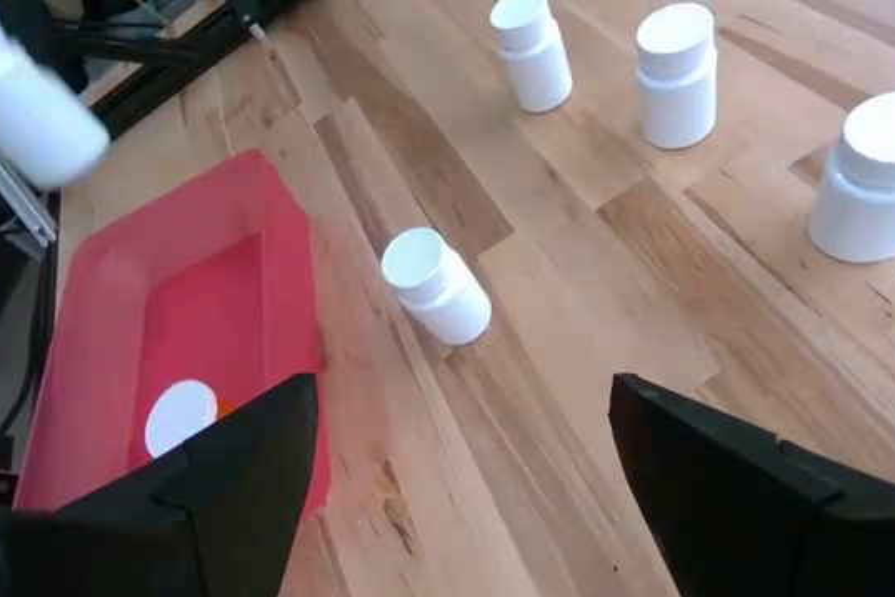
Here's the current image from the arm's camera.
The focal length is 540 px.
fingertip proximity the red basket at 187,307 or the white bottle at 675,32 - the white bottle
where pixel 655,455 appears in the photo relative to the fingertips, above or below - below
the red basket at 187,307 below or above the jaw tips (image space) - above
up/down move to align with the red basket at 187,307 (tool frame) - down: 10.4 cm
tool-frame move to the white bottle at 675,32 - right: 11.7 cm, up: 8.7 cm and forward: 20.4 cm
